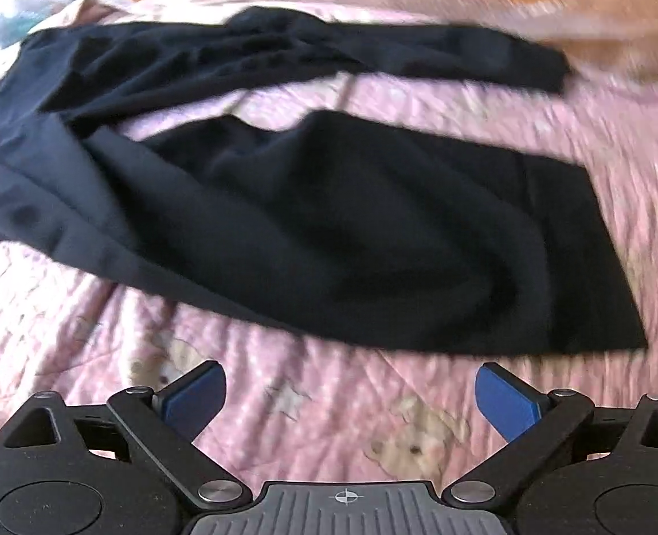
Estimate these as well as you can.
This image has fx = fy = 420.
Q: Of pixel x=508, y=280 and pixel x=434, y=159, which lies nearer to the camera?
A: Pixel x=508, y=280
Q: Which has more distance from the camera: pixel x=344, y=40 or pixel x=78, y=375?
A: Pixel x=344, y=40
Q: How distant is pixel x=508, y=280 from pixel x=356, y=408? A rough figure will do.
A: Around 16 cm
Q: Is it pixel x=584, y=29 or pixel x=356, y=408 that's closer to the camera?
A: Pixel x=356, y=408
Q: Is pixel x=559, y=114 less than 100 cm out from the lens?
A: Yes
Q: Next, the distance between pixel x=584, y=29 and pixel x=559, y=114. A rough figure will do.
A: Around 22 cm
Q: What's the straight distance from pixel x=434, y=159 over to pixel x=78, y=375? A rough figure will do.
A: Around 37 cm
